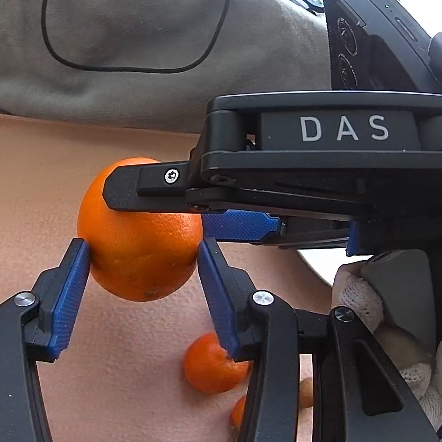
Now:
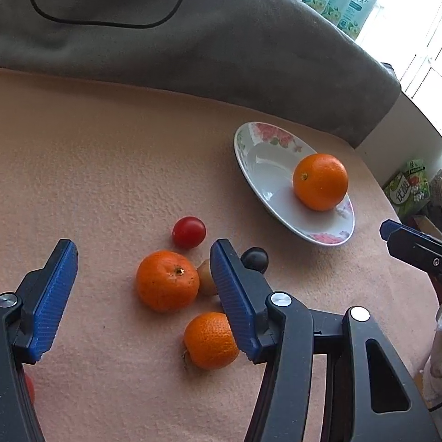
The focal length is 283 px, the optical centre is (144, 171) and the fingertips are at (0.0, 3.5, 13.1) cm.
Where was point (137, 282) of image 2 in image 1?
[186, 367]
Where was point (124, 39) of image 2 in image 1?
[153, 83]
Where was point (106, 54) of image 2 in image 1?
[133, 99]
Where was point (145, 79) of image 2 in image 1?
[177, 125]
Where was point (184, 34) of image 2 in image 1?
[218, 74]
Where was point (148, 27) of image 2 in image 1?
[180, 71]
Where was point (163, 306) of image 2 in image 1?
[214, 390]
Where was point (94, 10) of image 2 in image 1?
[118, 51]
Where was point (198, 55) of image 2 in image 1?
[234, 96]
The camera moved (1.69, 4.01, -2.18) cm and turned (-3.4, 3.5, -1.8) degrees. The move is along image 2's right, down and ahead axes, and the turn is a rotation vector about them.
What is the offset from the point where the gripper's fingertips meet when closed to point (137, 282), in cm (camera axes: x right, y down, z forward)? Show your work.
Same point in image 1: (186, 367)
Lens distortion: too large to triangulate
Estimated depth ≈ 16.5 cm
Right of the camera ≈ -0.4 cm
Down from the camera ≈ 6.9 cm
Offset = (right, down, depth) - fingertips = (-0.4, 6.9, 16.5) - (0.0, 3.5, 13.1) = (-0.4, 3.4, 3.4) cm
Between the fingers? no
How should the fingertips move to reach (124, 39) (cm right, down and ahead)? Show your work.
Same point in image 1: (153, 83)
Lens distortion: too large to triangulate
Estimated depth ≈ 27.5 cm
Right of the camera ≈ -2.1 cm
Down from the camera ≈ -13.9 cm
Offset = (right, down, depth) - fingertips = (-2.1, -13.9, 27.5) - (0.0, 3.5, 13.1) = (-2.1, -17.4, 14.4) cm
Between the fingers? no
